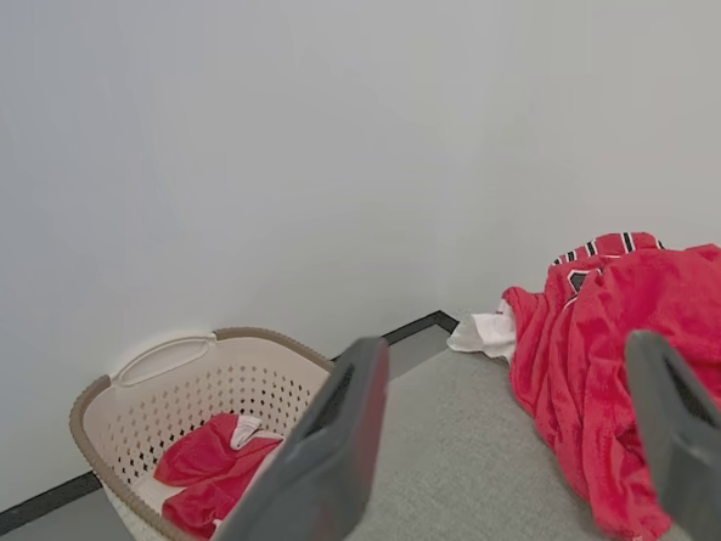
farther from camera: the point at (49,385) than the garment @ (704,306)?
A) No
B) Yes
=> B) Yes
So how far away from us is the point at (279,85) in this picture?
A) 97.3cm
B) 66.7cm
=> B) 66.7cm
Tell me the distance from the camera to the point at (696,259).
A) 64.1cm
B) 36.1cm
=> B) 36.1cm
